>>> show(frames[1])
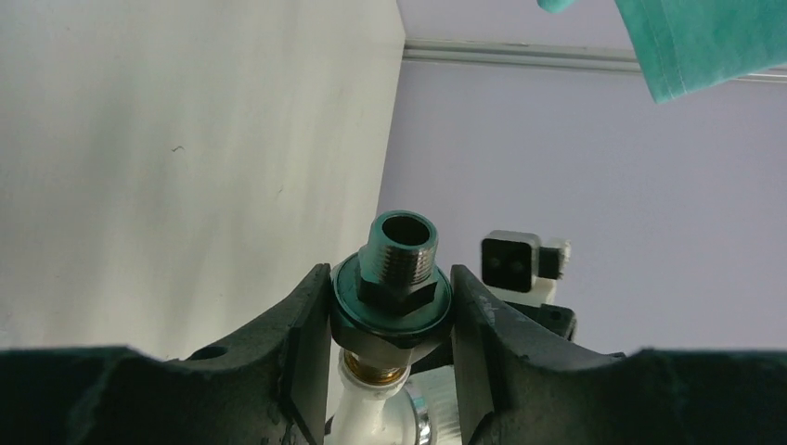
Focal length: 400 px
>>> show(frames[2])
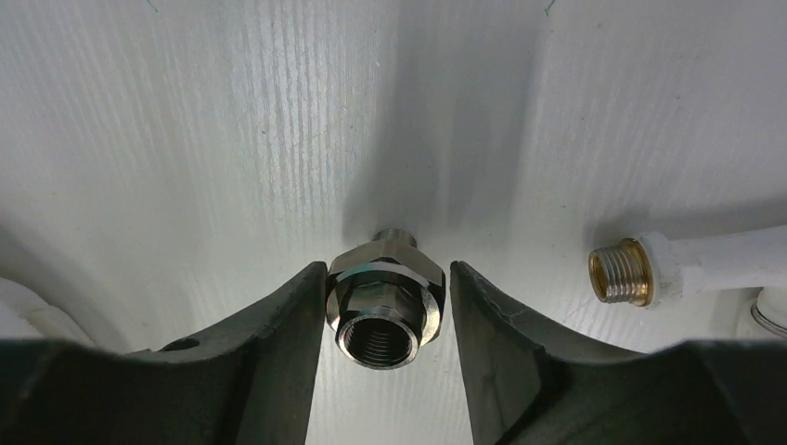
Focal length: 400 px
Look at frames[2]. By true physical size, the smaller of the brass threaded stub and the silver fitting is the brass threaded stub.
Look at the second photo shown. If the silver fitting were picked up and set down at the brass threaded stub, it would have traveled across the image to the right.
